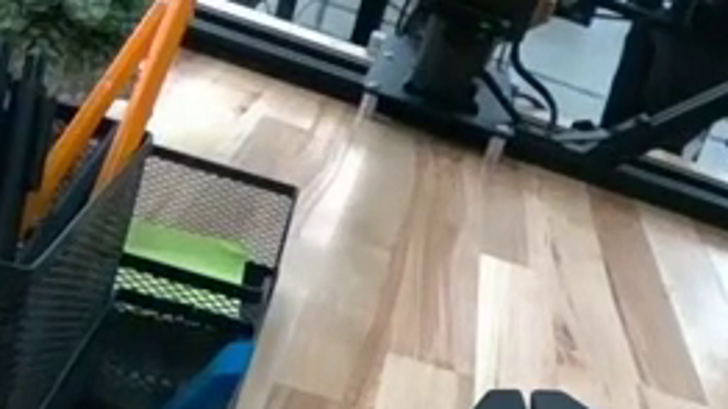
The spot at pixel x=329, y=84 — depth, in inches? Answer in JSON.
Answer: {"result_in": 28.9}
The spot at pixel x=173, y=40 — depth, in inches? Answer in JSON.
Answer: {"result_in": 11.8}
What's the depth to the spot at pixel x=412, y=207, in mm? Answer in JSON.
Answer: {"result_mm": 578}
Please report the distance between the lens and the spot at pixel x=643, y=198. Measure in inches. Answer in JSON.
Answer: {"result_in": 28.7}
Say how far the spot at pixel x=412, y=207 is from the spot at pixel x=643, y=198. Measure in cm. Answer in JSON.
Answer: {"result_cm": 25.0}
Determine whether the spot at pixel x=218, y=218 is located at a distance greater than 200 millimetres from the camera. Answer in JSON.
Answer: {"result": true}
